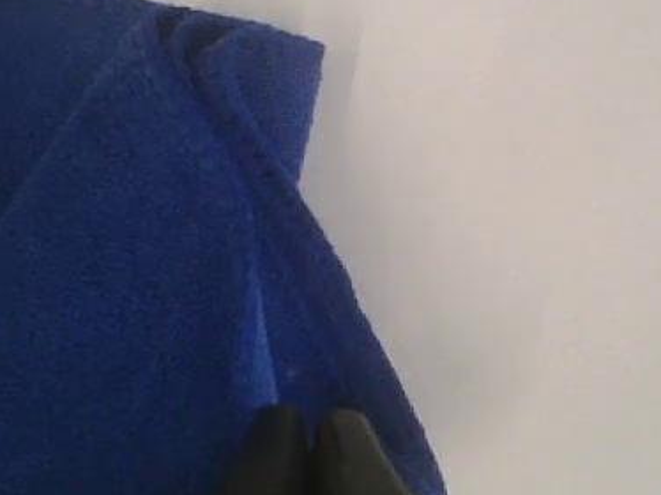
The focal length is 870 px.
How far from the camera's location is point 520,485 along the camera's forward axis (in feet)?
0.71

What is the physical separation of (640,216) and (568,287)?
0.078 ft

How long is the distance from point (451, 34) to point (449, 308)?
0.216 feet

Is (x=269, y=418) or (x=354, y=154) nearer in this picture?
(x=269, y=418)

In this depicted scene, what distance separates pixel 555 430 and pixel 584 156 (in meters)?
0.07

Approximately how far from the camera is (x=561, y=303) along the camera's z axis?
21.4 cm

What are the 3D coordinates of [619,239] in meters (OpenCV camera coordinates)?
(0.069, -0.002, 0.212)

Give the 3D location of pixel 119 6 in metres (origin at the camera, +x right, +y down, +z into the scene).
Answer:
(-0.047, -0.054, 0.195)

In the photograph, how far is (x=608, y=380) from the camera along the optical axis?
0.22 metres

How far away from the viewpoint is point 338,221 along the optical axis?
0.695 ft

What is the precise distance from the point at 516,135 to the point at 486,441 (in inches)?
2.96

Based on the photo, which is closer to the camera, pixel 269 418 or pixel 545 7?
pixel 269 418

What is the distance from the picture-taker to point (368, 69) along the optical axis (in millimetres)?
208

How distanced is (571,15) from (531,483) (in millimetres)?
114

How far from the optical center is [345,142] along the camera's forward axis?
0.689ft

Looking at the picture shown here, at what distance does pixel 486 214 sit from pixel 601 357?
0.147ft

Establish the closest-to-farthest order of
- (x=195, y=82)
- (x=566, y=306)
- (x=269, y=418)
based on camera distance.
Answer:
(x=269, y=418), (x=195, y=82), (x=566, y=306)

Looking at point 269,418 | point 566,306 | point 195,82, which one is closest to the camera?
point 269,418

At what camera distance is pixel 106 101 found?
0.600ft

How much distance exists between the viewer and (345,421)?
11.2cm

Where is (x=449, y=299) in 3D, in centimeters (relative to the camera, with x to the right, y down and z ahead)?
(2.9, 1.3, 21.4)

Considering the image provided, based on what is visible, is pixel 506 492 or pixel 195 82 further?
pixel 506 492

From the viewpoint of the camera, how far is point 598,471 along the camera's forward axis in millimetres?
218
